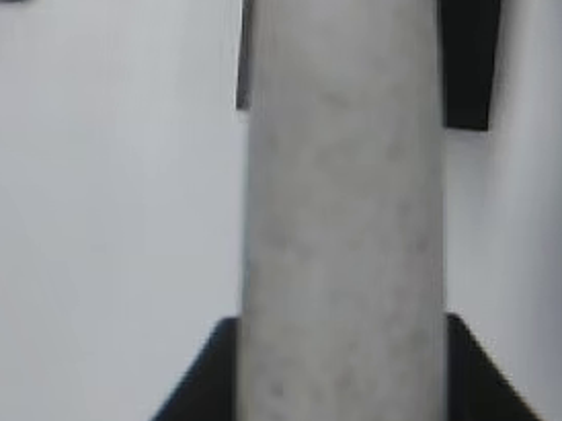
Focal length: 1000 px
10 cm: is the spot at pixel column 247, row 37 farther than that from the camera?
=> yes
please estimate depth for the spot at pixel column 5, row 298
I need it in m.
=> I'd say 0.340 m.
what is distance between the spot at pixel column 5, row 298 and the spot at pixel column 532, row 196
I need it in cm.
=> Around 17.4 cm, point to point.
